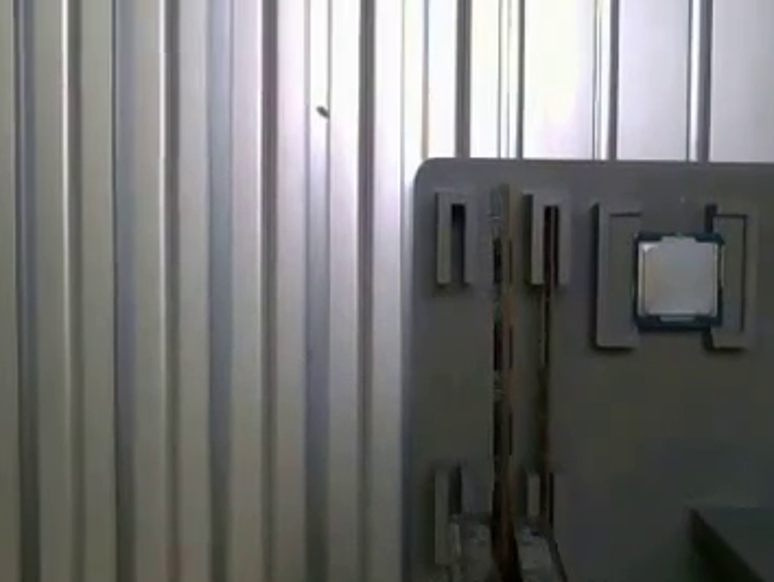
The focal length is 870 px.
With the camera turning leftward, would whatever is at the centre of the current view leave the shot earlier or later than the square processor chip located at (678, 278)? later
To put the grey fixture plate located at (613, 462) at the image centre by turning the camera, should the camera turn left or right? right
